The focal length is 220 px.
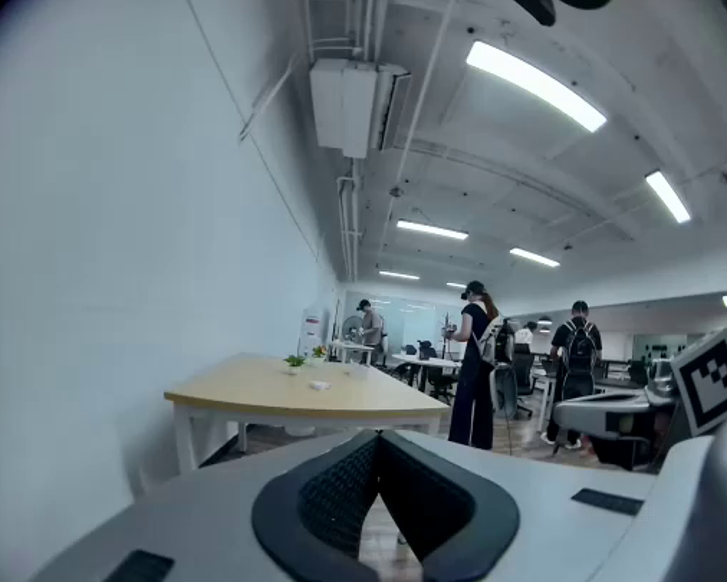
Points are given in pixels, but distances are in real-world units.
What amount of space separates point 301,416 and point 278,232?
73.46 inches

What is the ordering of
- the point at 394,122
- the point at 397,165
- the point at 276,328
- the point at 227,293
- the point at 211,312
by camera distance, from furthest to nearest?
1. the point at 397,165
2. the point at 276,328
3. the point at 394,122
4. the point at 227,293
5. the point at 211,312

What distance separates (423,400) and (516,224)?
4.907 m

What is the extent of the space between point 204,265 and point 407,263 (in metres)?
5.383

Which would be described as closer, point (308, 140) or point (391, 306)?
point (308, 140)

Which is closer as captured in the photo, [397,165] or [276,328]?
[276,328]

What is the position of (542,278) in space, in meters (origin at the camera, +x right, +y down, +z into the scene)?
(4.775, -0.484, 4.793)

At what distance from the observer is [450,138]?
239.0cm

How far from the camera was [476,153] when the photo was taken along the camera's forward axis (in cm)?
248.8

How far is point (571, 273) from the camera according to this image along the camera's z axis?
4177 millimetres

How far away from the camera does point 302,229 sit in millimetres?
2841

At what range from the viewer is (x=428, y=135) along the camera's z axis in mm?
2436

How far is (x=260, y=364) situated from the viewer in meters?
1.170

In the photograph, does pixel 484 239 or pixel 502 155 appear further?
pixel 484 239

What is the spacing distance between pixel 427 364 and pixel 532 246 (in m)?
4.596

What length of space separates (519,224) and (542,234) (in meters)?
0.722

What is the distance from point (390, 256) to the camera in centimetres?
610.3

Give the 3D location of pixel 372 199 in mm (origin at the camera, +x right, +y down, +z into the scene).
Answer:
(183, -1978, 4544)

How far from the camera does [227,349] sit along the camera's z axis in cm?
135.2

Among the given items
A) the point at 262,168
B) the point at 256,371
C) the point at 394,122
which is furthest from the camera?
the point at 394,122

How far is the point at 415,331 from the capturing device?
5.312 m

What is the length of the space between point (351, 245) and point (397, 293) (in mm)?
1837

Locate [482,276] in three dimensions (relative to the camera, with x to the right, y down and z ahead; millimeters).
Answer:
(3514, -497, 5957)
